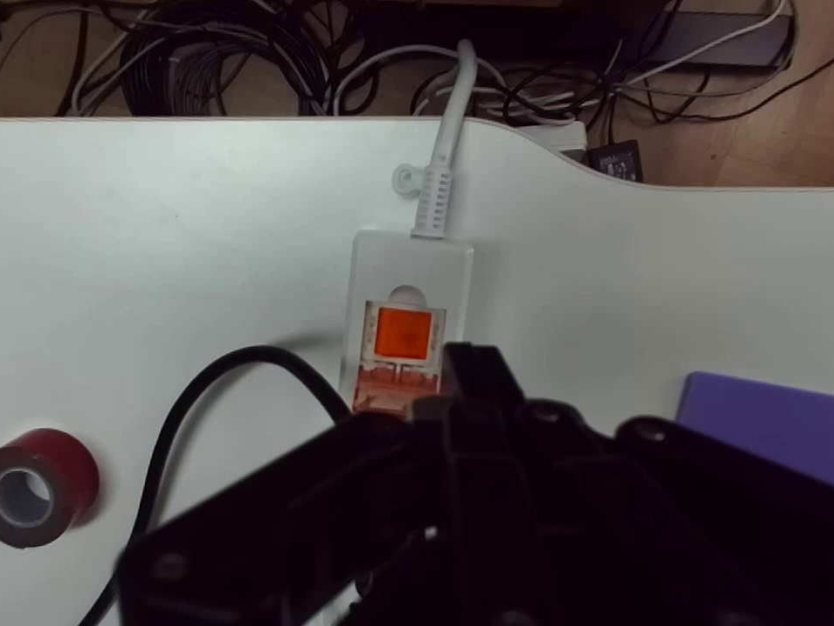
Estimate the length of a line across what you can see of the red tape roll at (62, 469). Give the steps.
Actual size ~ 4.9 cm
Edges: (7, 444), (65, 531)
Size in the image = sqrt((65 - 7)**2 + (531 - 444)**2) = 105 px
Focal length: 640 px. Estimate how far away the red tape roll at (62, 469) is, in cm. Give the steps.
Distance from the camera = focal length * actual size / size in the image = 640 * 4.9 / 105 = 29.9 cm
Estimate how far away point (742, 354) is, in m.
0.287
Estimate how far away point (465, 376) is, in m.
0.147
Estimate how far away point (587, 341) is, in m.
0.291
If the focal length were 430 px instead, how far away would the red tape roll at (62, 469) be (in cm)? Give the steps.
Distance from the camera = focal length * actual size / size in the image = 430 * 4.9 / 105 = 20.1 cm
